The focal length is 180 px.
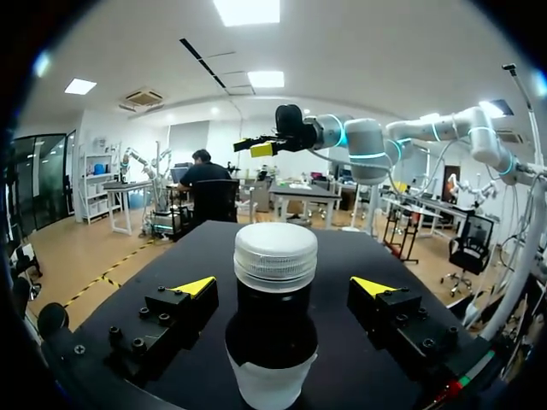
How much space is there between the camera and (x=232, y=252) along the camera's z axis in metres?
0.496

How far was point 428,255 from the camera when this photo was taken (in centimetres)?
220.3

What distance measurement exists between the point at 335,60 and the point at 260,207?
2724 millimetres

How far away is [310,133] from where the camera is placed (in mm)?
411

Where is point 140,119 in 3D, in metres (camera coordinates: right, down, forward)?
(-3.597, -2.382, 3.210)

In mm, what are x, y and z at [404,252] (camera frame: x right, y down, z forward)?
(1956, 650, 2283)

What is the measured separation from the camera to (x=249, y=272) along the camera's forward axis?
78mm

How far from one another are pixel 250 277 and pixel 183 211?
2.598 meters

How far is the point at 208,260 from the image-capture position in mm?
433

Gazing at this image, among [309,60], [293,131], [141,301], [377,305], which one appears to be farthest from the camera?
[309,60]

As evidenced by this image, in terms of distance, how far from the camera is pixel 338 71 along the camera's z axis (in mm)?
1833

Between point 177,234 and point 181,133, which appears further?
point 181,133

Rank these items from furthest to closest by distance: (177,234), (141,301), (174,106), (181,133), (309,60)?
(181,133) → (174,106) → (177,234) → (309,60) → (141,301)

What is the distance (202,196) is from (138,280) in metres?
1.373

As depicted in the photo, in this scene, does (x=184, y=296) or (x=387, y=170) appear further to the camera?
(x=387, y=170)

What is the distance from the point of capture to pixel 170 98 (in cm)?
269.8

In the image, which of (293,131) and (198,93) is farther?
(198,93)

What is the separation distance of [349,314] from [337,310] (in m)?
0.025

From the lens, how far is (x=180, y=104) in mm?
2995

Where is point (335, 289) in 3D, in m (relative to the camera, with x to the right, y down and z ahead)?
(0.121, 0.170, 0.350)

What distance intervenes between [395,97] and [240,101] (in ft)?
9.361

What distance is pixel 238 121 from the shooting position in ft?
13.111

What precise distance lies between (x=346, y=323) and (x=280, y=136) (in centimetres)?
40.6
